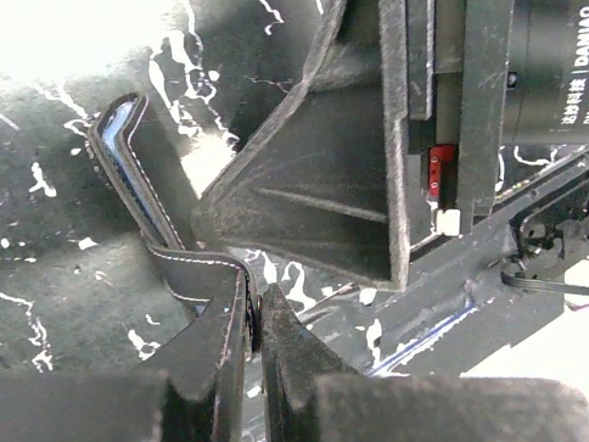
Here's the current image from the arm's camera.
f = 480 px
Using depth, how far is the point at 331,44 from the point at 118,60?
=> 12.5 cm
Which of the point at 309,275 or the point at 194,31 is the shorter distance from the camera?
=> the point at 194,31
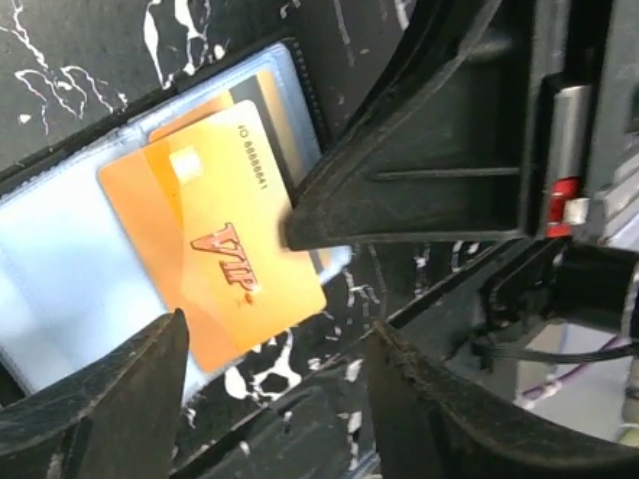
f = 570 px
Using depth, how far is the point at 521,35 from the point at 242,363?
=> 15.3 cm
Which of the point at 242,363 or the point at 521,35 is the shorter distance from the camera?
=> the point at 521,35
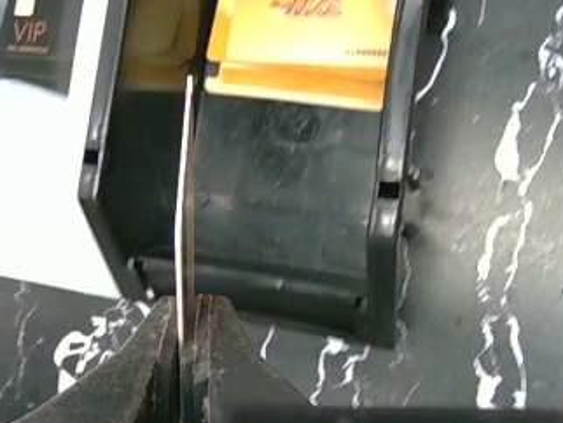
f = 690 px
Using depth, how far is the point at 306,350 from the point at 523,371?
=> 8.9 cm
